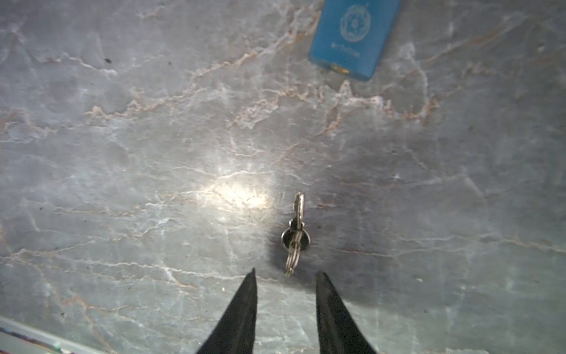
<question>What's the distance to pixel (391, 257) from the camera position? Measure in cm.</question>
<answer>Approx. 9.6 centimetres</answer>
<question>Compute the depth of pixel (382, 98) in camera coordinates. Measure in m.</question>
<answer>Approx. 0.081 metres</answer>
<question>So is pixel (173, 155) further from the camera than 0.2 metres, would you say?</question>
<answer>No</answer>
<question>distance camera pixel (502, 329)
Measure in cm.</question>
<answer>Approx. 9.5 centimetres</answer>
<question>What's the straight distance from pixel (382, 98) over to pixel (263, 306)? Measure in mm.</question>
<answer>Approx. 120 millimetres</answer>
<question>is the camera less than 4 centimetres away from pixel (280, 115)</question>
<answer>No</answer>
